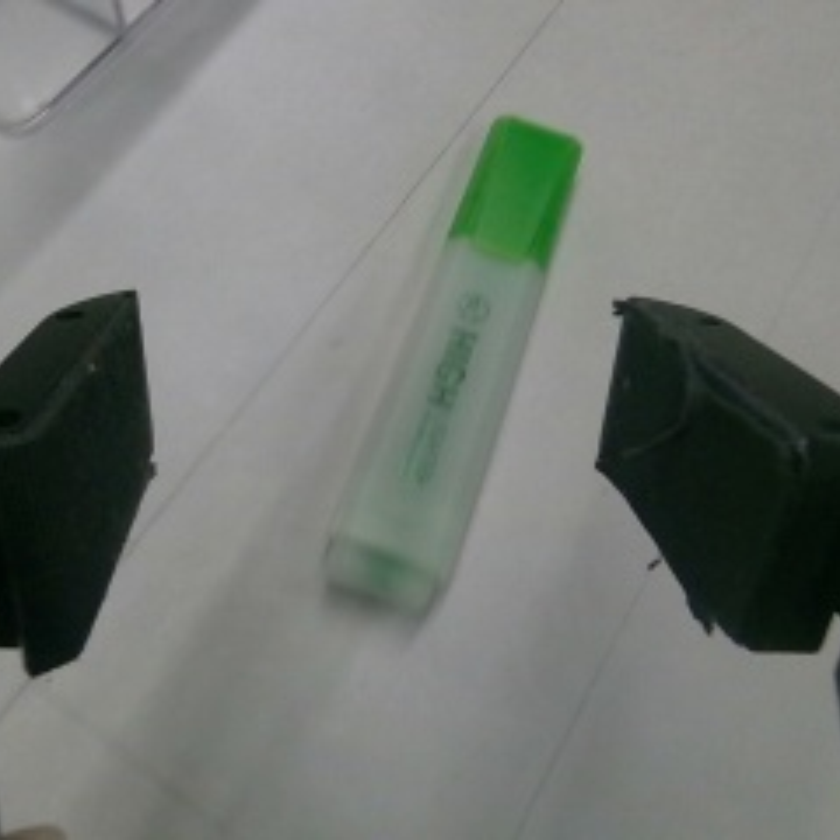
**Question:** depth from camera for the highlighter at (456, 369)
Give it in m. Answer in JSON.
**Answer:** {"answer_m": 0.161}

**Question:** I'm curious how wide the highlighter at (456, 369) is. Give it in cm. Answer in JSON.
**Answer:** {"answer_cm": 2.6}

